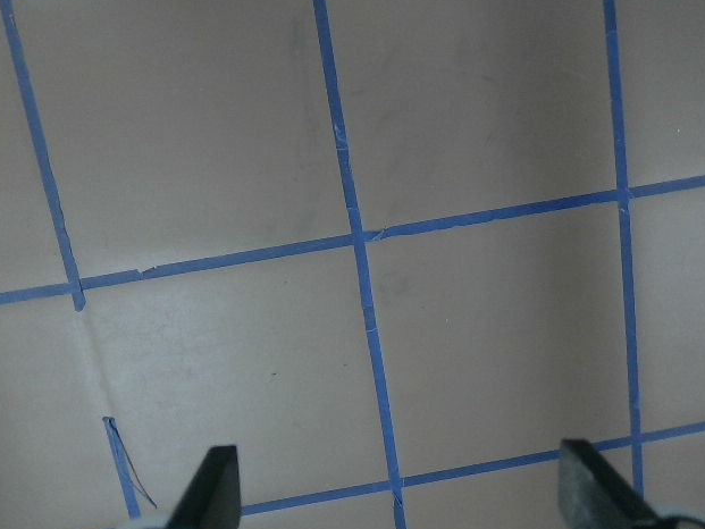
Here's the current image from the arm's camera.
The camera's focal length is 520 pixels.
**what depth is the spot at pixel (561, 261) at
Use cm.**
47.1 cm

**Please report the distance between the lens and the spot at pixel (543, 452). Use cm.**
50.5 cm

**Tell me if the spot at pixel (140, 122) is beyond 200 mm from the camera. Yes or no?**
Yes

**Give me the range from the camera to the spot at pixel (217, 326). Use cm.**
46.6 cm

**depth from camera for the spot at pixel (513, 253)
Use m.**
0.467 m

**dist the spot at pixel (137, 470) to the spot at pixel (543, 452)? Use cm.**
38.2 cm

